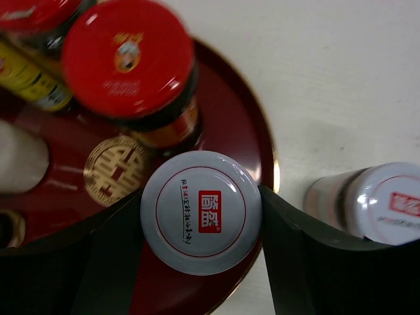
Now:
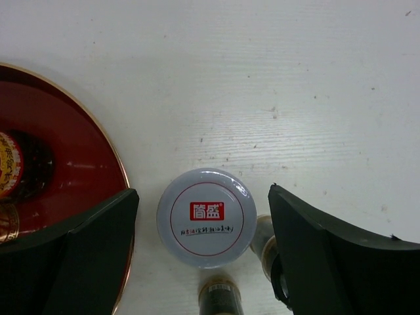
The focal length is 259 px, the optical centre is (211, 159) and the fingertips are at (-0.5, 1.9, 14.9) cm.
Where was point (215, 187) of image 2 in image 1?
[416, 183]
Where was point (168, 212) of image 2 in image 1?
[368, 195]
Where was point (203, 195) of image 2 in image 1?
[406, 189]
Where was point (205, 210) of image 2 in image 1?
[405, 203]
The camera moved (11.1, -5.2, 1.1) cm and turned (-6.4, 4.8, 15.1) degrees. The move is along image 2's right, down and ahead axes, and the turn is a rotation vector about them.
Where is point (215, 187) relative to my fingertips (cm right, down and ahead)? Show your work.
Match in image 1: (416, 183)
Lens distortion: small
Without the rotation = (416, 183) rotated by (6.4, -4.8, -15.1) degrees = (380, 105)
Disparity in x = 380 − 215 = 165 px
Pixels from centre = 380 − 211 = 169 px
Depth = (focal length × move right − pixels from centre × move ahead) / disparity = (259 × 11.1 − 169 × 1.1) / 165 = (2874.9 − 185.9) / 165 = 2689 / 165 = 16.3 cm
Right of the camera = (x − centre x) × depth / focal length = (215 − 211) × 16.3 / 259 = 0.3 cm
Down from the camera = (y − centre y) × depth / focal length = (187 − 159) × 16.3 / 259 = 1.8 cm
Offset = (right, down, depth) − fingertips = (0.3, 1.8, 16.3) − (-0.5, 1.9, 14.9) = (0.8, -0.1, 1.4) cm
Would the fingertips close on that exact spot? maybe
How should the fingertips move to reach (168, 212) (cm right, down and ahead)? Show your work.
Match in image 1: (368, 195)
Lens distortion: small
Without the rotation = (368, 195) rotated by (6.4, -4.8, -15.1) degrees = (340, 128)
Disparity in x = 340 − 168 = 172 px
Pixels from centre = 340 − 211 = 129 px
Depth = (focal length × move right − pixels from centre × move ahead) / disparity = (259 × 11.1 − 129 × 1.1) / 172 = (2874.9 − 141.9) / 172 = 2733 / 172 = 15.9 cm
Right of the camera = (x − centre x) × depth / focal length = (168 − 211) × 15.9 / 259 = -2.6 cm
Down from the camera = (y − centre y) × depth / focal length = (212 − 159) × 15.9 / 259 = 3.3 cm
Offset = (right, down, depth) − fingertips = (-2.6, 3.3, 15.9) − (-0.5, 1.9, 14.9) = (-2.1, 1.4, 1.0) cm
Would the fingertips close on that exact spot? maybe
